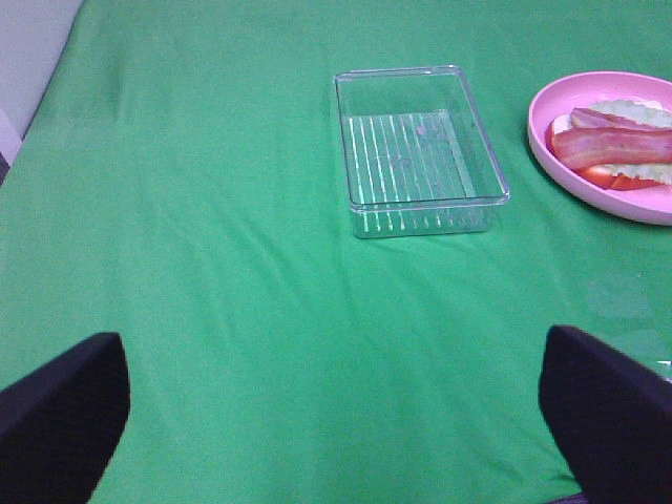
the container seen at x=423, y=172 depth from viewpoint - 510 mm.
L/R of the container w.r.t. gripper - Right.
